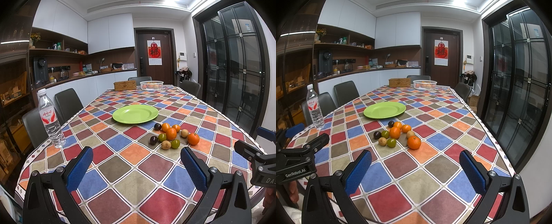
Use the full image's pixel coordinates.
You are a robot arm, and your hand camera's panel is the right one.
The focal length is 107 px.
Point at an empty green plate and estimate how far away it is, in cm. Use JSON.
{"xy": [384, 109], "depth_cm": 55.7}
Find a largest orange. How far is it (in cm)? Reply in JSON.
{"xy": [414, 142], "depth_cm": 29.0}
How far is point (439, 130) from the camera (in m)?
0.392
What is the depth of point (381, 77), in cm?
216.5
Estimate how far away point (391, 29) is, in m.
1.639
